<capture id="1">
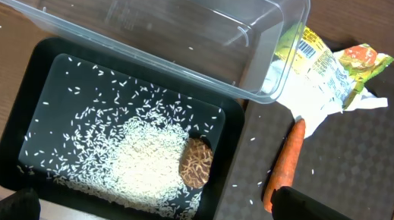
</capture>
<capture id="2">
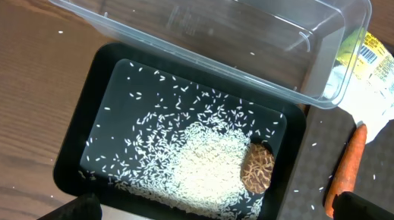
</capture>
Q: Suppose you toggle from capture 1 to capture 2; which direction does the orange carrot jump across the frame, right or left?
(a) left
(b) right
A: b
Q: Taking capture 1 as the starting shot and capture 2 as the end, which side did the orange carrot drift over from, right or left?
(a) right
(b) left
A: b
